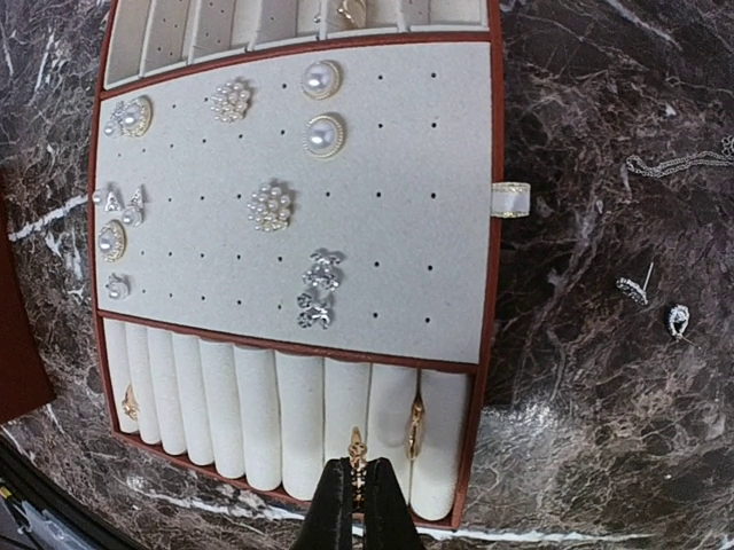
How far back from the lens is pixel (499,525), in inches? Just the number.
5.1
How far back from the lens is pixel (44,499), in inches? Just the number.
9.6
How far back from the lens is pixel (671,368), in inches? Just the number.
4.1
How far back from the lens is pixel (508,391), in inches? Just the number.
4.8
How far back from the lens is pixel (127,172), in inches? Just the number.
5.0
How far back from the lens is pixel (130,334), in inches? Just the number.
5.5
